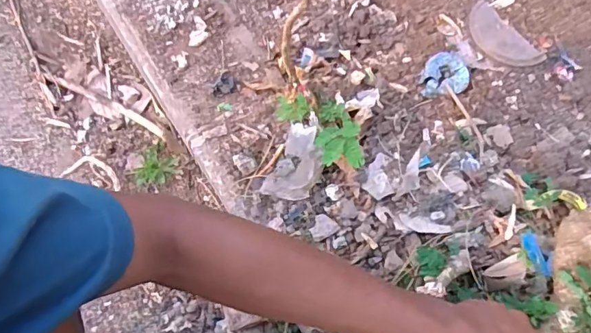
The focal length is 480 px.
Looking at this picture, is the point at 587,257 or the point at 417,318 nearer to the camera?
the point at 417,318

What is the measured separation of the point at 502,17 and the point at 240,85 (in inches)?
14.68

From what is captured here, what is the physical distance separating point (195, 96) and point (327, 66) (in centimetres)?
17.7

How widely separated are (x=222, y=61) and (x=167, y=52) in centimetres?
7.6

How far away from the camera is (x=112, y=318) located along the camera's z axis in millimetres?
625

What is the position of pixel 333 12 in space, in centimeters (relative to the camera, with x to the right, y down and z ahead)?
(5.4, -21.8, 68.1)

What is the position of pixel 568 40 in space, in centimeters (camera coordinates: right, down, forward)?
(38.0, -17.6, 66.5)

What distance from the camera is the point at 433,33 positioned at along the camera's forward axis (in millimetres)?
660

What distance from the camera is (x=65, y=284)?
0.254m

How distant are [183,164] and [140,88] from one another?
163 mm

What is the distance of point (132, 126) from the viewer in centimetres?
73.6

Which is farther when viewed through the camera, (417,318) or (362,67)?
(362,67)

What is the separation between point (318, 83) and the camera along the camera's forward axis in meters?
0.632

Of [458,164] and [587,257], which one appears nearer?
[587,257]

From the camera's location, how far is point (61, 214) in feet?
0.862

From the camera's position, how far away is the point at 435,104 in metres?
0.615

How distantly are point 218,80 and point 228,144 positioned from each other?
0.092 metres

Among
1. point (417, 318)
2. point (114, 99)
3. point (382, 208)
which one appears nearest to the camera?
point (417, 318)

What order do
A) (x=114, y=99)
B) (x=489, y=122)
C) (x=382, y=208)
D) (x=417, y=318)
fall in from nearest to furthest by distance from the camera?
(x=417, y=318) → (x=382, y=208) → (x=489, y=122) → (x=114, y=99)

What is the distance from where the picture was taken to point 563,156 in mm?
540

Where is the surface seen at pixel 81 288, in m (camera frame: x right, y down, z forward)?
(-0.114, 0.065, 0.262)

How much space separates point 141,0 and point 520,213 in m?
0.573

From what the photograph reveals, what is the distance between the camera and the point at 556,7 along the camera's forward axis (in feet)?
2.222
